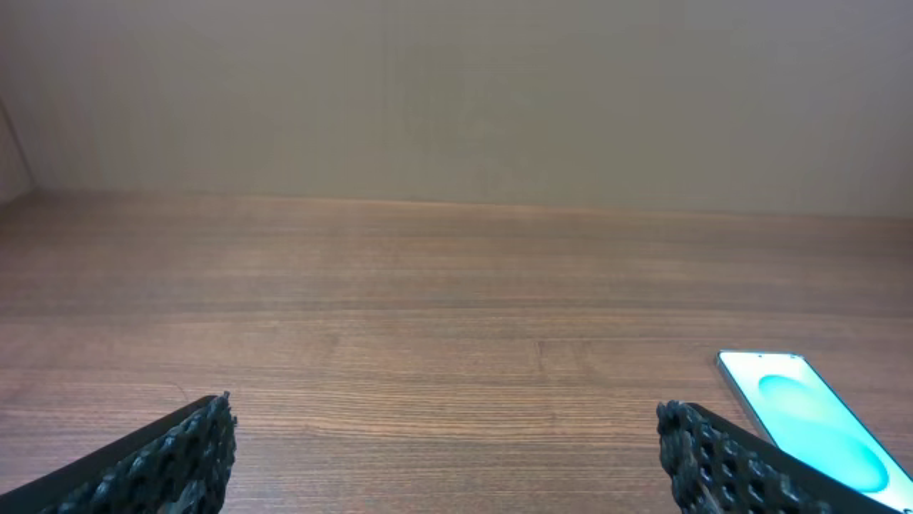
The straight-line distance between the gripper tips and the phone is 33.8 centimetres.
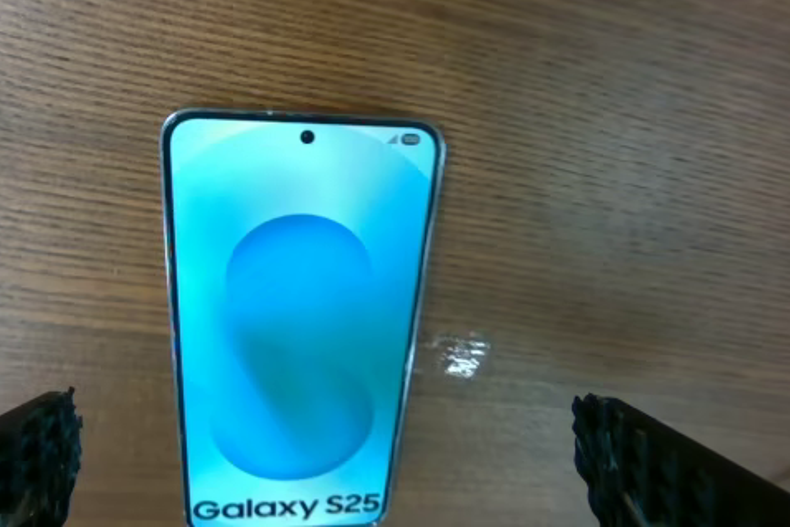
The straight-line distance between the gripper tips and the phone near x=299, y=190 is 6.2 centimetres.
